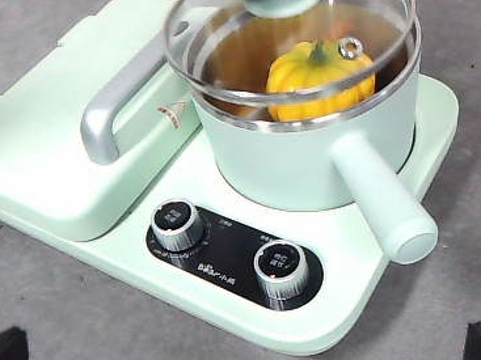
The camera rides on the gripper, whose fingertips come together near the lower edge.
Prompt: what correction lines the end effector up with the pumpkin? horizontal and vertical
[a] 5 centimeters right, 2 centimeters up [b] 5 centimeters left, 2 centimeters up
Response: a

Prompt: What's the approach-axis offset to the knob at (279, 261) from the fingertips?
[a] 46 centimeters [b] 92 centimeters [c] 23 centimeters [d] 184 centimeters
Response: c

Prompt: Advance the TCP 70 centimeters along its approach direction: would it remain short of the pumpkin?
[a] Yes [b] No
Response: b

Prompt: The knob at (279, 261), left or right of the fingertips, and how much?
[a] 2 centimeters right [b] 2 centimeters left
Response: a

